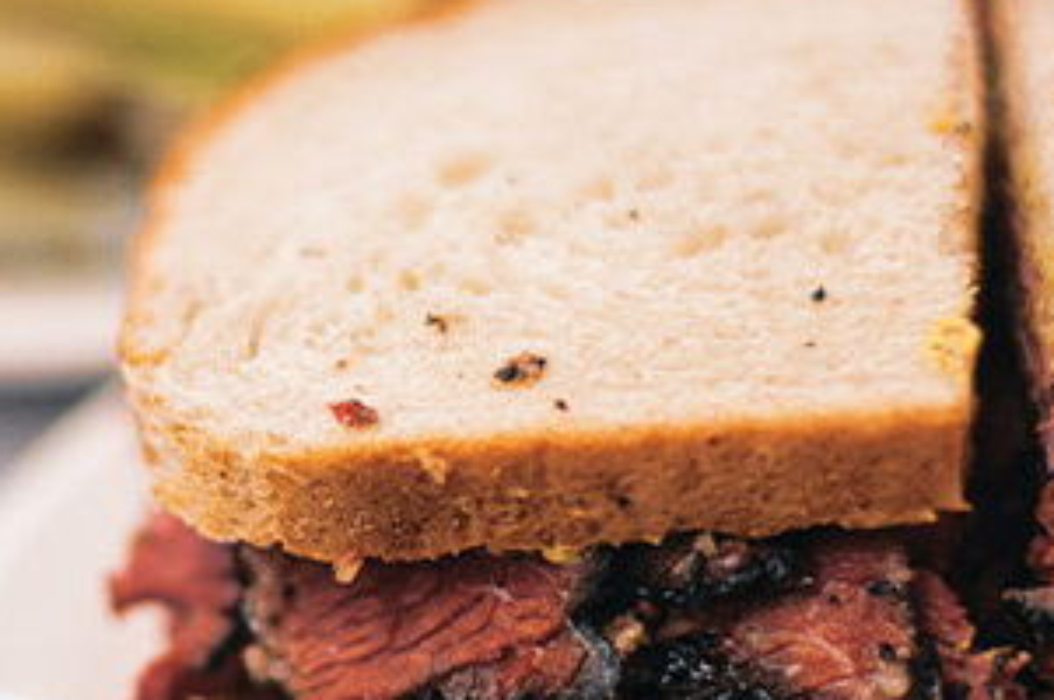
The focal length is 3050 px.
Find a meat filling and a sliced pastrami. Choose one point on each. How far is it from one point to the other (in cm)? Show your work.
Meat filling: at (625, 684), depth ≈ 25.2 cm
Sliced pastrami: at (421, 642), depth ≈ 25.4 cm
Difference across the image ≈ 1.7 cm
Depth difference = 25.4 - 25.2 = 0.2 cm
Straight-line distance = √(difference across the image² + depth difference²) = √(1.7² + 0.2²) = 1.7 cm
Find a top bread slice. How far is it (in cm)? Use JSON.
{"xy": [583, 264], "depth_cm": 26.8}
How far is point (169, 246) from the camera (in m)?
0.288
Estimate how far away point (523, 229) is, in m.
0.276
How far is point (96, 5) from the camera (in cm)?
42.5
